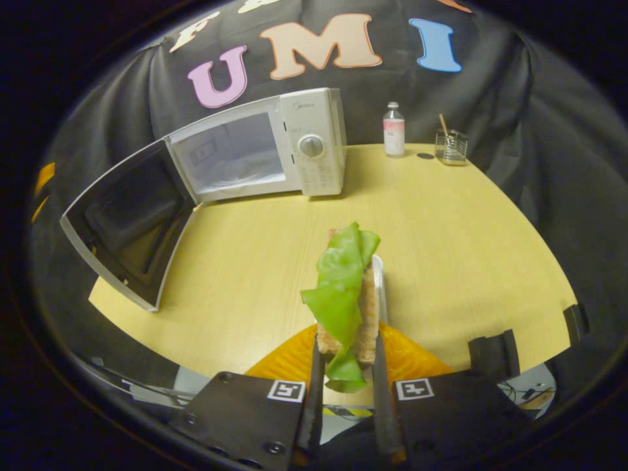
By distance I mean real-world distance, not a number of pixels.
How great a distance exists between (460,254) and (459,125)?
62.2 cm

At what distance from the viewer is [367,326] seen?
0.111 m

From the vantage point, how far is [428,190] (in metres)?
0.409

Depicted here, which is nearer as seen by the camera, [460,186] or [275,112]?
[275,112]

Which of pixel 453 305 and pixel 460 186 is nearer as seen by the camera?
pixel 453 305

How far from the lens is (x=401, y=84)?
472 mm

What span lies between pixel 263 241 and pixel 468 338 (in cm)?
37.4

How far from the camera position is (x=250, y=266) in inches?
13.62

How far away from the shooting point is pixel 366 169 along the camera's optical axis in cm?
52.7

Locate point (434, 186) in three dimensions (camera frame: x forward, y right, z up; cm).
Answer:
(41.8, 27.4, 13.2)

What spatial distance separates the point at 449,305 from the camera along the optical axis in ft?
0.717

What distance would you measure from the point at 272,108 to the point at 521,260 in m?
0.548

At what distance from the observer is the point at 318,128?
33.2 centimetres

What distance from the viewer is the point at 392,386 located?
61 millimetres

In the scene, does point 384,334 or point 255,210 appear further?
point 255,210

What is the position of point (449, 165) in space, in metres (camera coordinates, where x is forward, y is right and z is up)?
(0.484, 0.379, 0.235)

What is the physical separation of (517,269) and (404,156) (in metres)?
0.488

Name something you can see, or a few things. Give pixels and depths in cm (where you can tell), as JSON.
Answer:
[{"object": "table", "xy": [462, 242], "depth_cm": 28.7}, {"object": "black clamp", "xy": [495, 353]}, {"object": "microwave", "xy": [266, 148], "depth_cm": 44.1}, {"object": "food", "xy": [345, 294]}, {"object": "small bottle", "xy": [393, 129], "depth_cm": 50.1}]
